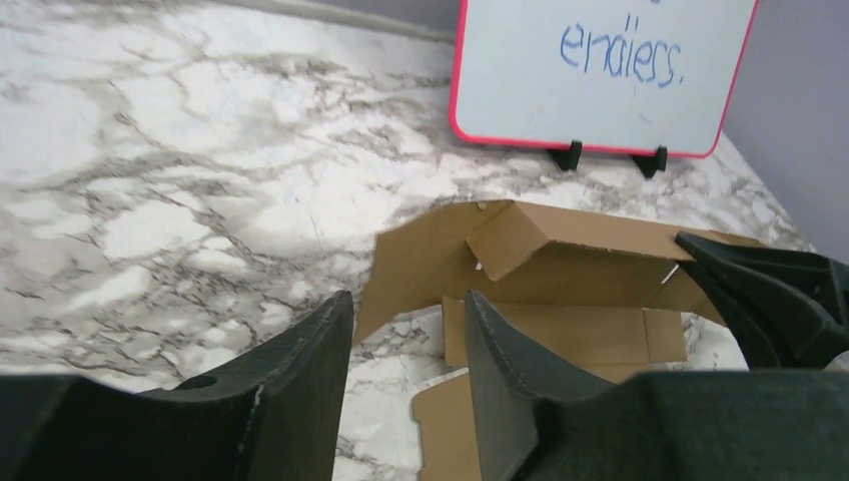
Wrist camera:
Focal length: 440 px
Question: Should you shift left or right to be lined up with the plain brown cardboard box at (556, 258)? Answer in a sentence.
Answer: Compared with the jaws, the plain brown cardboard box at (556, 258) is off to the right.

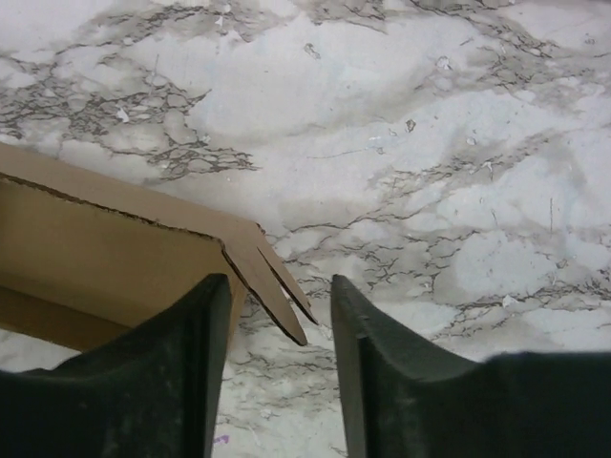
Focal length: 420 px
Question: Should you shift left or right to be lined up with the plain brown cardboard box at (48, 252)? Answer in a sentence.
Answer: Compared with the jaws, the plain brown cardboard box at (48, 252) is off to the left.

